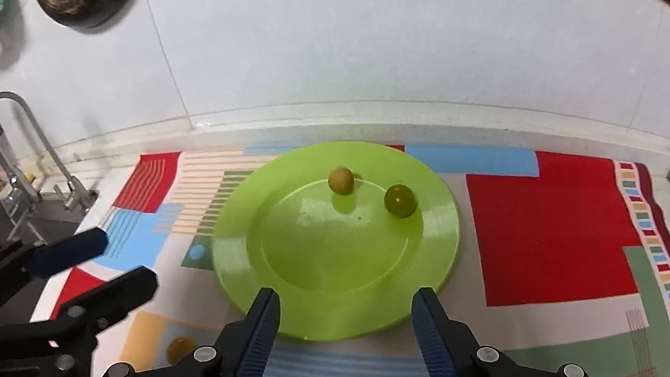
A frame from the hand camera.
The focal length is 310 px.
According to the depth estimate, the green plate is 25.1 centimetres from the camera.
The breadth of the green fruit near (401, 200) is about 2.8 centimetres.
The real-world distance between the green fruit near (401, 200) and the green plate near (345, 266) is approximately 7.4 centimetres.
